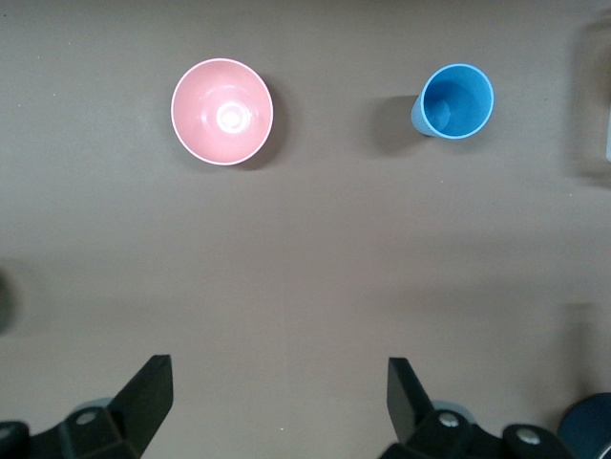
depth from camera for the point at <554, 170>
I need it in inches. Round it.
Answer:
21
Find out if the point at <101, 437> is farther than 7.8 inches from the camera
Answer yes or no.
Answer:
no
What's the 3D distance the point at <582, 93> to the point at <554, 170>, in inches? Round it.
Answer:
4
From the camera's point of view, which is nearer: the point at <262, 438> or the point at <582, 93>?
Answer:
point at <582, 93>
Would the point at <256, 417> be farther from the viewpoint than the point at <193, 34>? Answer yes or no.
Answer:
yes
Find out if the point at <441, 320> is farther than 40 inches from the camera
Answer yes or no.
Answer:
no
